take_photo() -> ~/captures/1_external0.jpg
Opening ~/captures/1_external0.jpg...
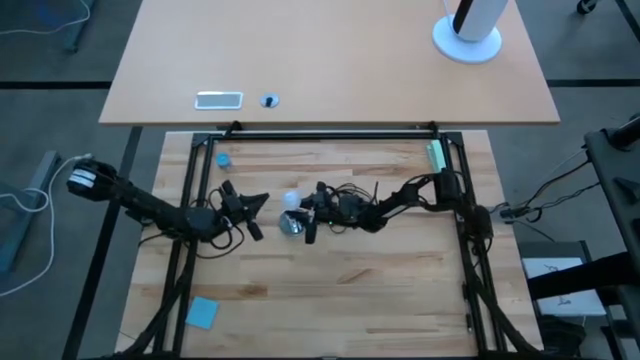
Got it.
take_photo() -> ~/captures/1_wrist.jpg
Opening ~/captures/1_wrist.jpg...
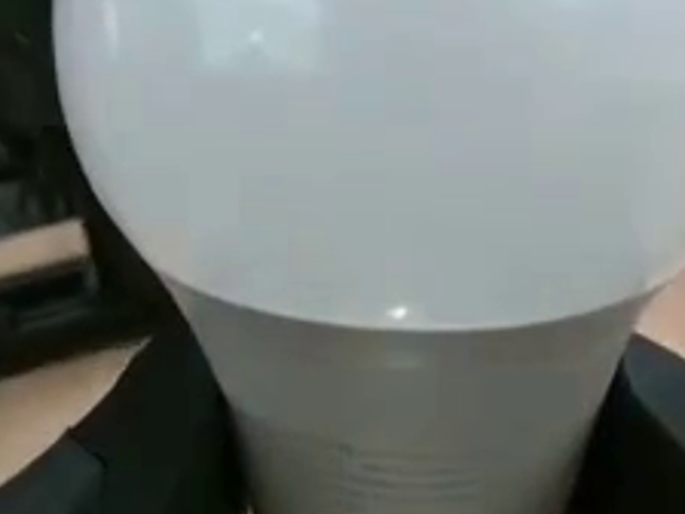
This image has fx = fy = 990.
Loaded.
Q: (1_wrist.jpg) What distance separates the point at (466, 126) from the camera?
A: 6.1 cm.
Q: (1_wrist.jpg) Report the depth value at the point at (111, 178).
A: 7.0 cm.
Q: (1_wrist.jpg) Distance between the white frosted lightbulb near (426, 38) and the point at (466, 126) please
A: 0.6 cm.
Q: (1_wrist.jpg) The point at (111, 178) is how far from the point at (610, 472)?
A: 4.9 cm.
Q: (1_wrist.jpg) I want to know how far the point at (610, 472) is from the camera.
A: 8.7 cm.
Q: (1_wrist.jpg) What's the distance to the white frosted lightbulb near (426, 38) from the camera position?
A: 6.0 cm.
